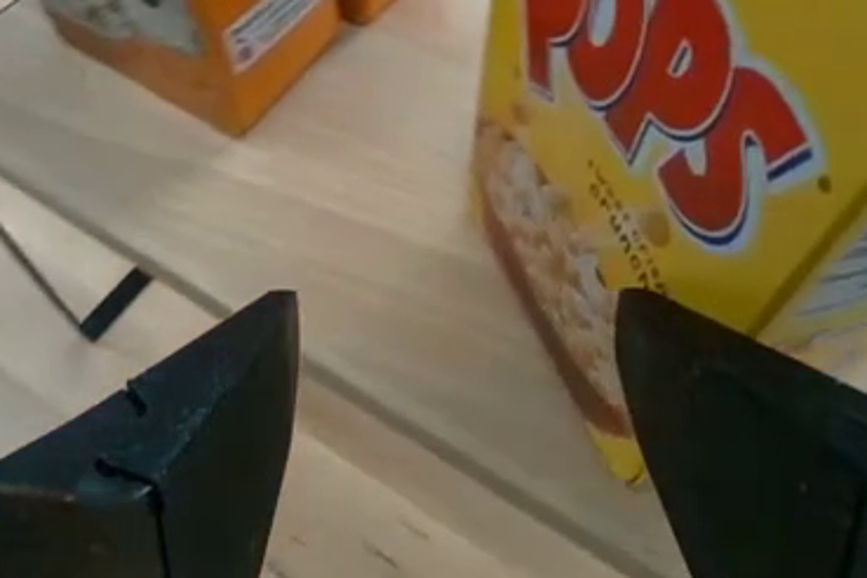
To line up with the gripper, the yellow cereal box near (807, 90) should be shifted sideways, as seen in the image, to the left.
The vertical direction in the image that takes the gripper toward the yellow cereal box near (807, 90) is up.
